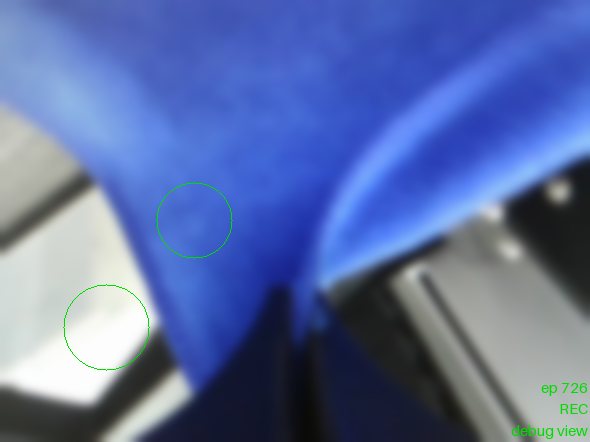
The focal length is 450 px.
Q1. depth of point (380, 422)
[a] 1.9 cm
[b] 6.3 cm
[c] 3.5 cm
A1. b

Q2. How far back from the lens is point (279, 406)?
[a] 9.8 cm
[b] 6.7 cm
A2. b

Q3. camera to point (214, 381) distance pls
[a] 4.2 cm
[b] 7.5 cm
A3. b

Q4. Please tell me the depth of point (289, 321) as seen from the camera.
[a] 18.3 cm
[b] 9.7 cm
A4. b

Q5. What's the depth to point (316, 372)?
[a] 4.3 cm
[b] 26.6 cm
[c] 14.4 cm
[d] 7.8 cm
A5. d

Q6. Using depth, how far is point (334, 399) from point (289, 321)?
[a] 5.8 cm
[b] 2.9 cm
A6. b

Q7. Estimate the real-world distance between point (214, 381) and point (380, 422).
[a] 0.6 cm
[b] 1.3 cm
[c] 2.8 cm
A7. c

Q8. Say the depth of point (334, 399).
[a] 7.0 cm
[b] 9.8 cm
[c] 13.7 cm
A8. a

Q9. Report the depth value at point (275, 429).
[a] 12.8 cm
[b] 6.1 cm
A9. b

